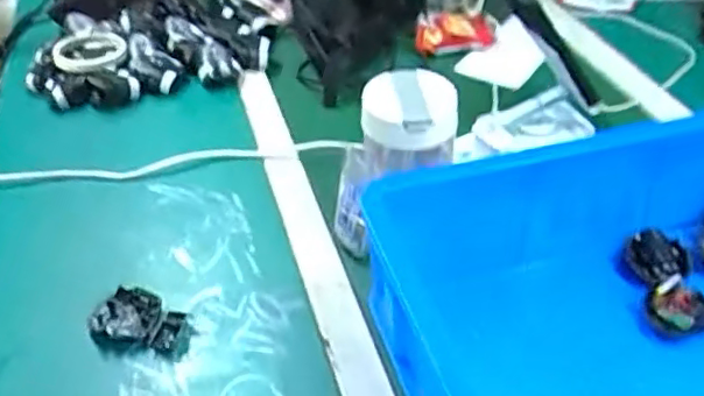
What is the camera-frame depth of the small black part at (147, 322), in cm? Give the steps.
Edges: (87, 321), (195, 332)
Actual size parallel to the image plane: about 9.2 cm
Apparent size = sqrt((195 - 87)^2 + (332 - 321)^2) = 109 px
Focal length: about 720 px
Depth = focal length * actual size / apparent size = 720 * 9.2 / 109 = 60.8 cm
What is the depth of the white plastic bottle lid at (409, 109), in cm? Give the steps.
Edges: (360, 111), (458, 110)
Actual size parallel to the image plane: about 8.4 cm
Apparent size = sqrt((458 - 360)^2 + (111 - 110)^2) = 98 px
Depth = focal length * actual size / apparent size = 720 * 8.4 / 98 = 61.7 cm
